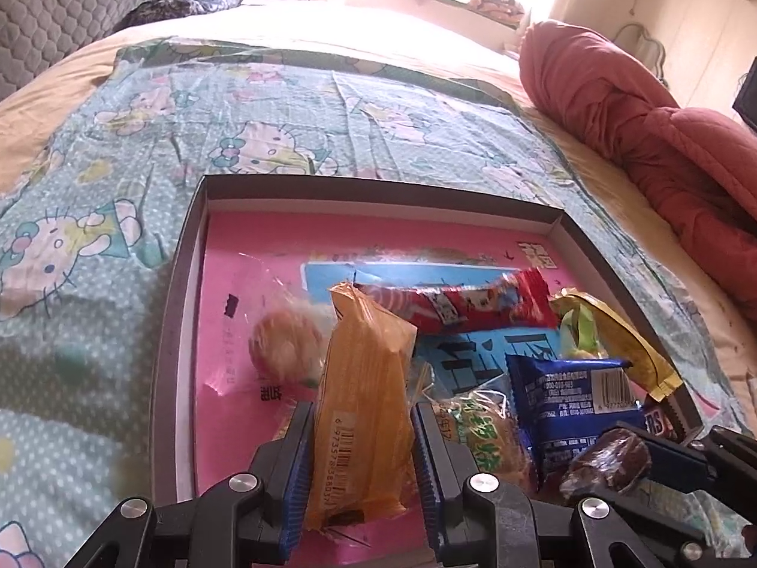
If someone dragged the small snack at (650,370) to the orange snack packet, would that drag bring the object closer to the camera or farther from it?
closer

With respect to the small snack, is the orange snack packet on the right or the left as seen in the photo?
left

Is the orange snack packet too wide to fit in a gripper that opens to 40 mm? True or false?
false

